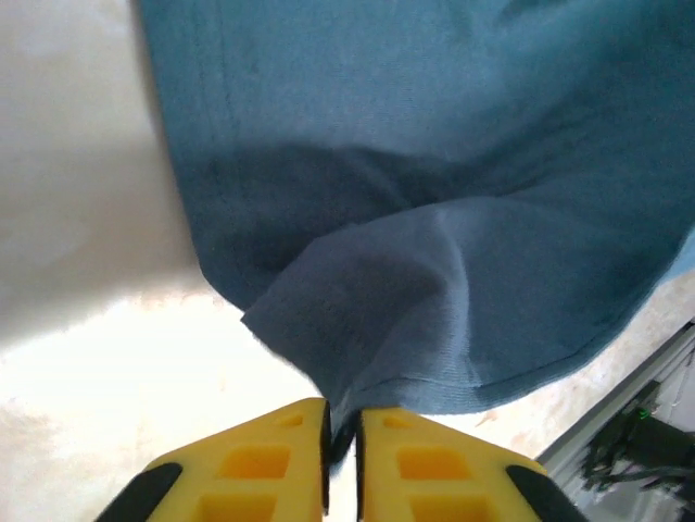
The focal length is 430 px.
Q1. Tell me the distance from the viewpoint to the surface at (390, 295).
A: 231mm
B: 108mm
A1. B: 108mm

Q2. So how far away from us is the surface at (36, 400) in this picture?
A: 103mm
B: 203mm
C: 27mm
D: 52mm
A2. A: 103mm

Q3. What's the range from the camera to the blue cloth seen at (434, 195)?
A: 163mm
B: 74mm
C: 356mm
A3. A: 163mm

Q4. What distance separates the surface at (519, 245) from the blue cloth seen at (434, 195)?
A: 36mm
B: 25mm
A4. A: 36mm

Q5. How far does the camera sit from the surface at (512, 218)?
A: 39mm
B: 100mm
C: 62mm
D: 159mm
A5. D: 159mm

